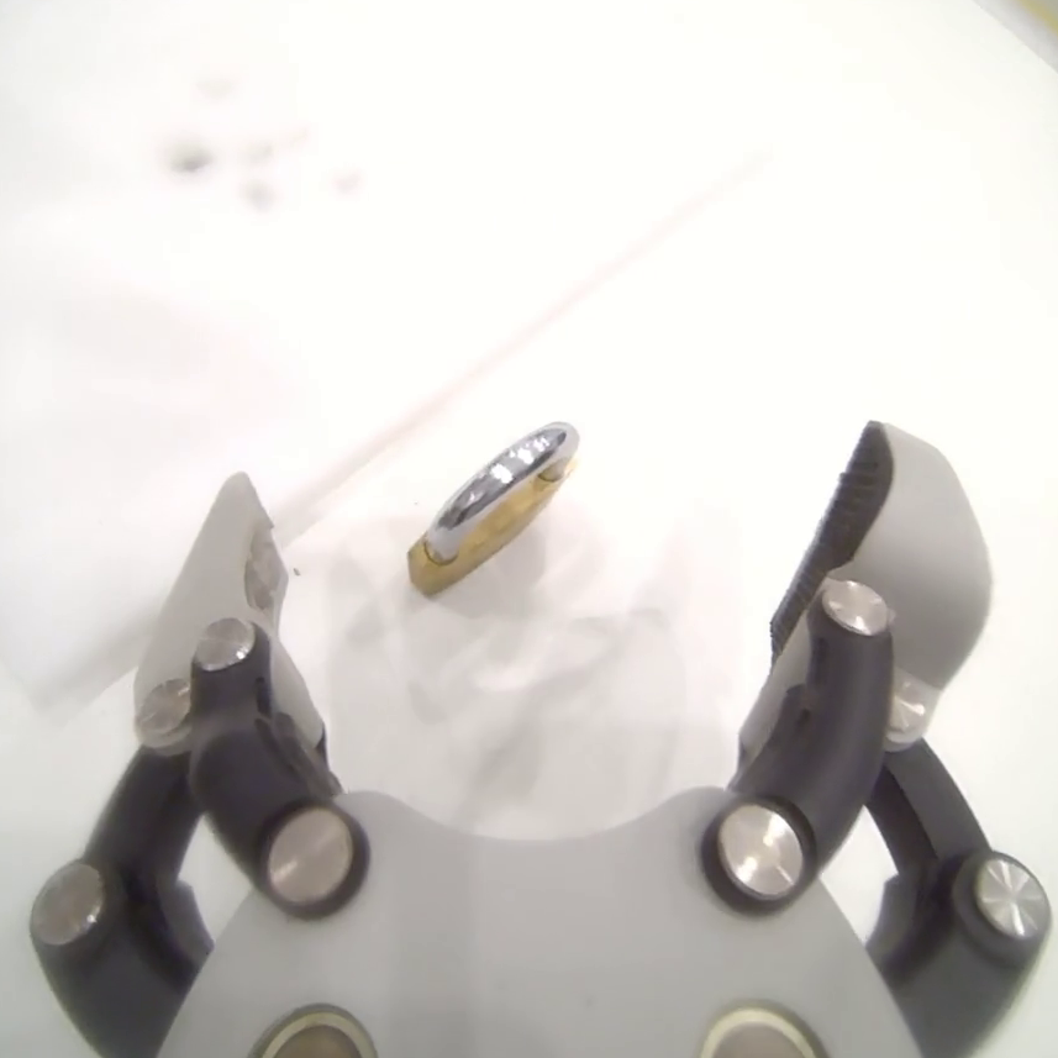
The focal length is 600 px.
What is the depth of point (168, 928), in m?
0.07
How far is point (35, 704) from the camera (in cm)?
12.9
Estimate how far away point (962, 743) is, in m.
0.17
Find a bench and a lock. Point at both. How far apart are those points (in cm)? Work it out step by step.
Bench: at (888, 198), depth ≈ 24.5 cm
Lock: at (498, 509), depth ≈ 13.4 cm
Offset in the image plane ≈ 19.7 cm
Depth offset = 24.5 − 13.4 = 11.1 cm
Straight-line distance = √(offset in the image plane² + depth offset²) = √(19.7² + 11.1²) = 22.6 cm
